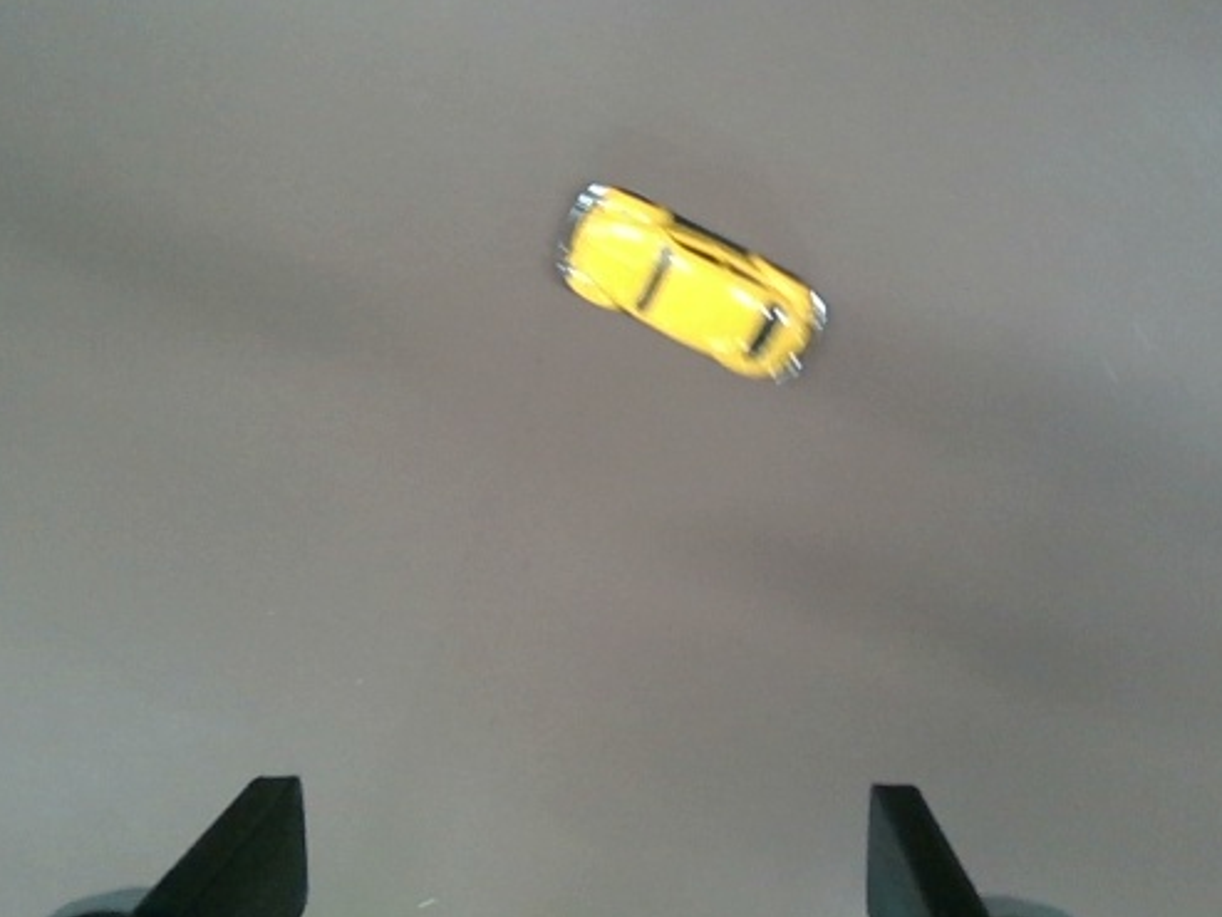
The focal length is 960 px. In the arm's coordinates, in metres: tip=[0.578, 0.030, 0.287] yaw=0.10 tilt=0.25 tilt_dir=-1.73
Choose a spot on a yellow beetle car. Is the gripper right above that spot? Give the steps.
Yellow beetle car: pixel (638, 258)
Where the gripper would land: (667, 366)
Gap right in the picture ≈ -0.010 m
Gap up in the picture ≈ 0.052 m
Picture right, in the arm's axes = (cos(yaw), sin(yaw)) = (cos(0.10), sin(0.10)) = (0.995, 0.100)
Picture up, in the arm's axes = (-sin(yaw), cos(yaw)) = (-0.100, 0.995)
Move = gap right × picture right + gap up × picture up = -0.010 × (0.995, 0.100) + 0.052 × (-0.100, 0.995) = (-0.015, 0.051) m
Target = tip + move = (0.578, 0.030) + (-0.015, 0.051) = (0.563, 0.081) m
Length of the move = √((-0.015)² + 0.051²) = 0.053 m
Lined up (within 0.02 m)? 0.053 ≥ 0.02, so no
